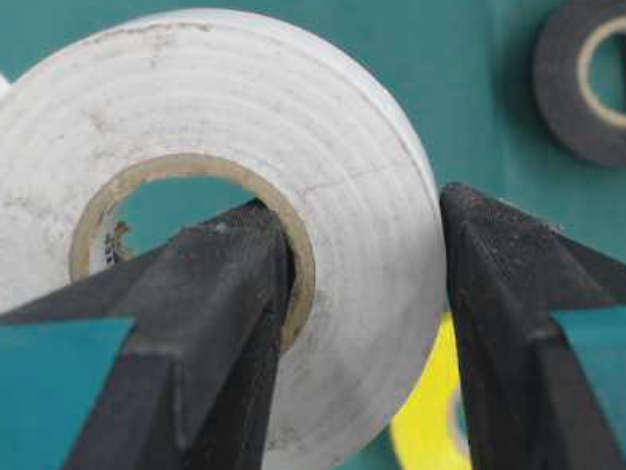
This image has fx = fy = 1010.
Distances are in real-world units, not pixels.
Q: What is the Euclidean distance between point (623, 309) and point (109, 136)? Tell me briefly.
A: ~7 centimetres
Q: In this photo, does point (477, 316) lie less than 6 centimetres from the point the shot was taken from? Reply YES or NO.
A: NO
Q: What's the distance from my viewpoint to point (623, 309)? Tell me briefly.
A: It's 10 centimetres away.
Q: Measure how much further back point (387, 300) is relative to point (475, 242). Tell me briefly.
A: By about 2 centimetres.
